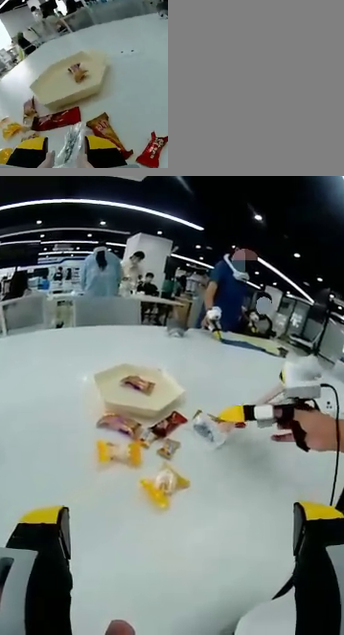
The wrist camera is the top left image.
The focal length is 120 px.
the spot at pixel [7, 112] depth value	0.306m
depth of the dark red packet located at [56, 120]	0.213m
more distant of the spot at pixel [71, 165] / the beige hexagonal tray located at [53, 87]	the beige hexagonal tray located at [53, 87]
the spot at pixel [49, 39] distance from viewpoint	2.006m
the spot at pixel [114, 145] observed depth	0.086m
